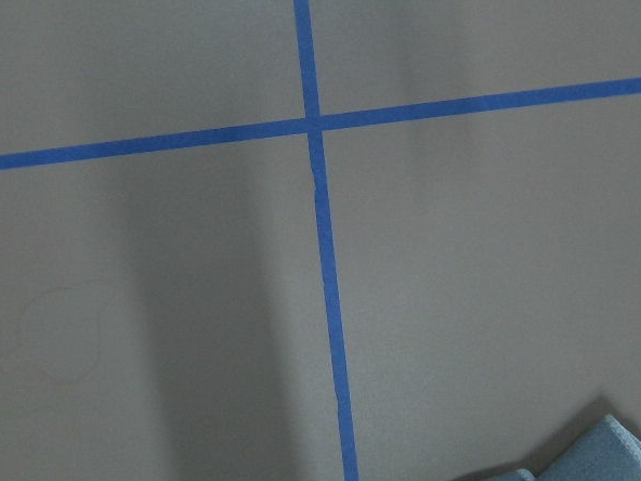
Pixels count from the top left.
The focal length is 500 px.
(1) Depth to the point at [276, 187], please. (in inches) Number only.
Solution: 13
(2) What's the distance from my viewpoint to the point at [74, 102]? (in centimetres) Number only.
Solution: 34
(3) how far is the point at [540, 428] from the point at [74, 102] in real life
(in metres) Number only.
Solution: 0.39
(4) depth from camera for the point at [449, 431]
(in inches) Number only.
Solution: 14
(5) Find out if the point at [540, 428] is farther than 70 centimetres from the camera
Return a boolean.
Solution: false
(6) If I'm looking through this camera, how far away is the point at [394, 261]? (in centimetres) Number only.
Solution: 34
